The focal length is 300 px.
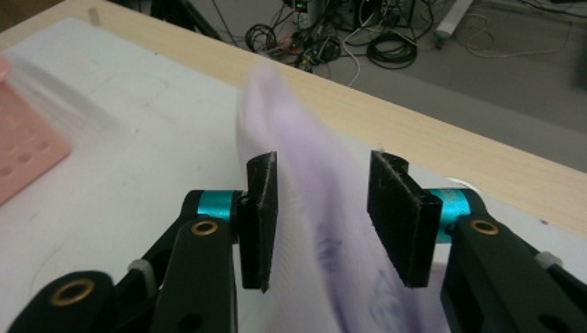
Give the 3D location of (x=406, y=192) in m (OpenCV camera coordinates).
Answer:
(0.030, 0.007, 0.081)

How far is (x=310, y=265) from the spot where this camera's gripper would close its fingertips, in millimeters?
102

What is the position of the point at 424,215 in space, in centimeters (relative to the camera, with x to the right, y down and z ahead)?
(3.2, 1.2, 7.4)

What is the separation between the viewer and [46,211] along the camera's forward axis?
236 mm

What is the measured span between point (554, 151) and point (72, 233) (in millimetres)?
1271

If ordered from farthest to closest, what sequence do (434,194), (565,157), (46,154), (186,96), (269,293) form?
(565,157) → (186,96) → (46,154) → (269,293) → (434,194)

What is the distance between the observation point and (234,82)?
0.332 meters

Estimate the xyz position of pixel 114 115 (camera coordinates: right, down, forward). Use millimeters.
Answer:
(-176, -49, 294)

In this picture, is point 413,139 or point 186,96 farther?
point 186,96

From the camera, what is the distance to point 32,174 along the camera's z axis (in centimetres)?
25.0

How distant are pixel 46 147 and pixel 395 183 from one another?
287 mm

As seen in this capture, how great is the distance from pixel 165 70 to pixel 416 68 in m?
1.176

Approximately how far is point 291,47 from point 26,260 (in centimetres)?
134.4

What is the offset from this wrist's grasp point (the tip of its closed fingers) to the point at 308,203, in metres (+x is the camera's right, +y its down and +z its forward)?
(0.002, 0.021, 0.110)

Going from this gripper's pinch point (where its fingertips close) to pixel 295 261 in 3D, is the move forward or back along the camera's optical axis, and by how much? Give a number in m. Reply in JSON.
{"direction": "forward", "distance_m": 0.086}

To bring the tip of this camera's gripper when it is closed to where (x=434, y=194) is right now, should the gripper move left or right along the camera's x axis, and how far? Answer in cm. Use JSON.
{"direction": "right", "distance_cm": 2.7}

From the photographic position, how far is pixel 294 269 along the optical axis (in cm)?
19.5

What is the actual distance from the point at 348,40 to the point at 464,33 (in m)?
0.530

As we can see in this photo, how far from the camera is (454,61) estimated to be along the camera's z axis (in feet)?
4.153

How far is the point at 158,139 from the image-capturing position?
272 millimetres

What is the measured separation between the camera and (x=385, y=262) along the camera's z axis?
19.4 cm

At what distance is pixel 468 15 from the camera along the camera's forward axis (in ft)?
4.754

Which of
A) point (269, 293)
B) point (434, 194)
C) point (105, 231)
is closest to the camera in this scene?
point (434, 194)

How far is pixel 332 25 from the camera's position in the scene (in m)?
1.489

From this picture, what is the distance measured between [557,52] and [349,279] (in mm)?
1596

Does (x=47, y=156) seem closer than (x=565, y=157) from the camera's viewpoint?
Yes
